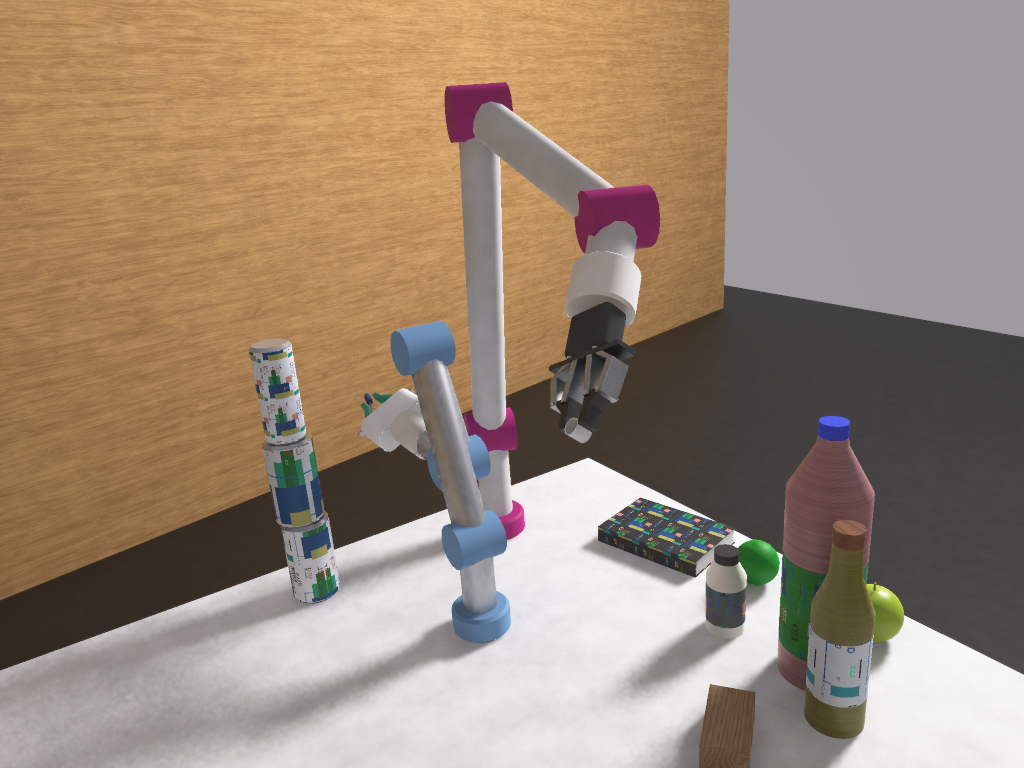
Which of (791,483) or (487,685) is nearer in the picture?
(791,483)

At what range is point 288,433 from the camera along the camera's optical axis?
3.317 ft

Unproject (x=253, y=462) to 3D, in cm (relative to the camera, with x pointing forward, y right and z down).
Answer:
(342.6, -114.6, 34.8)

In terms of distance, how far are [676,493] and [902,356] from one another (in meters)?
2.29

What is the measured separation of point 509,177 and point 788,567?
11.857 feet

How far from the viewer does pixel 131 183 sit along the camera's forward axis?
286.2 cm

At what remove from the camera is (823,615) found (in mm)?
770

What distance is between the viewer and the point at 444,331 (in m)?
0.96

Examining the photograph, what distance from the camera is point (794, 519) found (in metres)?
0.82

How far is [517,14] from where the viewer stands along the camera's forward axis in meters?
4.02

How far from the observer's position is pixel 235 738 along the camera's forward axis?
0.86 meters

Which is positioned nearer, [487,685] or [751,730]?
[751,730]

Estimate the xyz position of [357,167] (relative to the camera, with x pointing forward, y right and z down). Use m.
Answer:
(3.521, -0.704, -0.987)

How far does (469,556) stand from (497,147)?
19.27 inches

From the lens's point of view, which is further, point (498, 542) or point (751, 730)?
point (498, 542)

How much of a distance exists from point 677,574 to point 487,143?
64.4 cm

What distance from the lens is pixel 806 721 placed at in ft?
2.71
